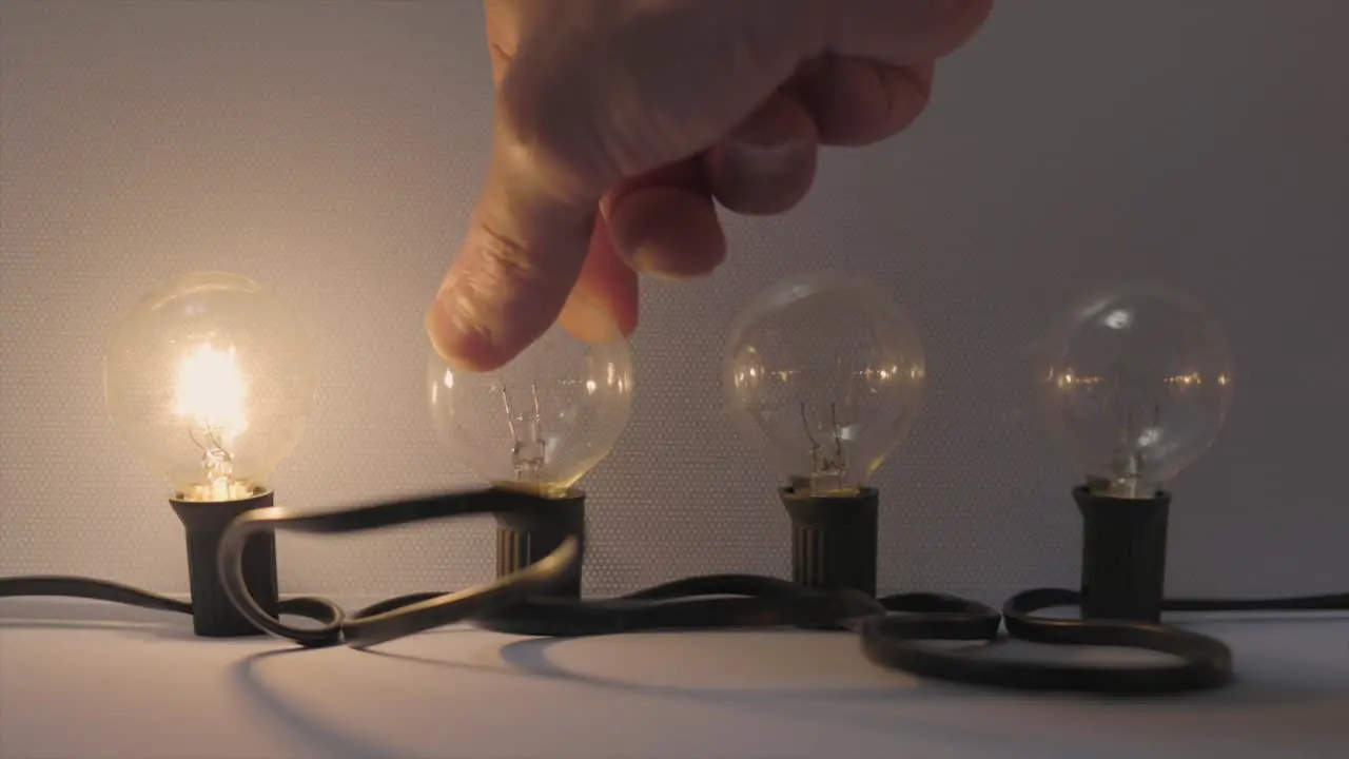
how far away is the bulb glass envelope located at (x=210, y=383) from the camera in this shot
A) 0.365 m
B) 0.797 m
A)
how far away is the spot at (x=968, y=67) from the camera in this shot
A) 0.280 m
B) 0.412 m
B)
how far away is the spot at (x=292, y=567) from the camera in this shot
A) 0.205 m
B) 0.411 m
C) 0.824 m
B)
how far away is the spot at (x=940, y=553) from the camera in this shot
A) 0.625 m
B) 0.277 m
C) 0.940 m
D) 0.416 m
D)
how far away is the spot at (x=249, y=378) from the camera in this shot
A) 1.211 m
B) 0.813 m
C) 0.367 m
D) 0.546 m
C)
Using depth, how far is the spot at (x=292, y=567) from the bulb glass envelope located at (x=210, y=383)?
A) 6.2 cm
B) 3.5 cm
A)
